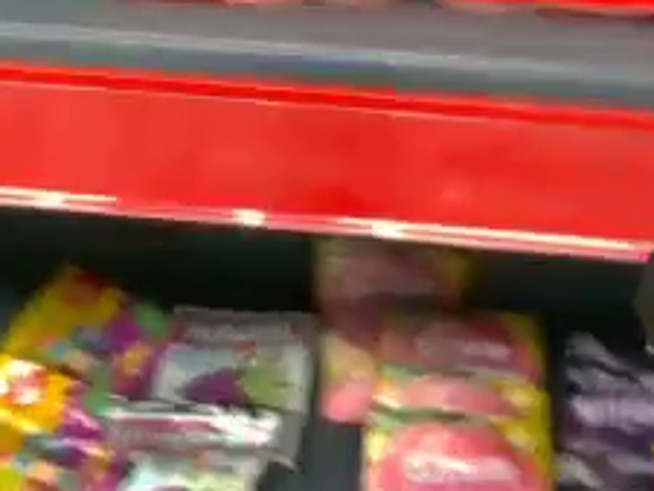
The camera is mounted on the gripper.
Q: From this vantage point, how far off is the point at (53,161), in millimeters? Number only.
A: 265
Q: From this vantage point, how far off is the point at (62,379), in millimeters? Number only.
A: 642
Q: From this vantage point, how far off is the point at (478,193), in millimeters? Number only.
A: 267
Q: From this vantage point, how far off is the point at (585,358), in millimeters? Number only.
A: 708
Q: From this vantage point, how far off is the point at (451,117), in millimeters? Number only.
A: 261
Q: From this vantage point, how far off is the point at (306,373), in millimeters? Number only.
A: 681
